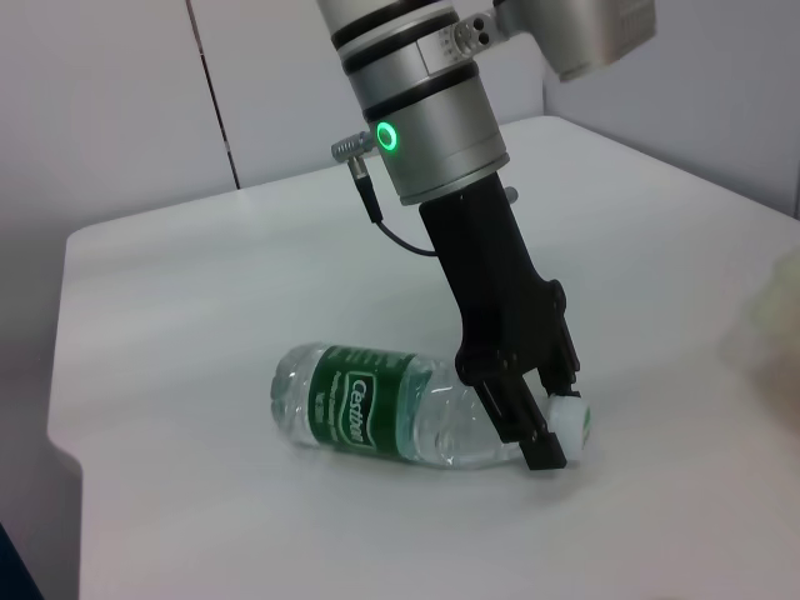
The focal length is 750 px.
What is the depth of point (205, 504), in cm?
42.7
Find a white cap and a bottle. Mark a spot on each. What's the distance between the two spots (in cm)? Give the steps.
White cap: pixel (573, 420), depth: about 39.6 cm
Bottle: pixel (374, 408), depth: about 40.9 cm
Offset in the image plane: about 10.4 cm
Depth offset = 40.9 - 39.6 = 1.3 cm
Total distance = sqrt(offset in the image plane^2 + depth offset^2) = sqrt(10.4^2 + 1.3^2) = 10.5 cm
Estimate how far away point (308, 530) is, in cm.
39.9
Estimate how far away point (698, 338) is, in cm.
50.4
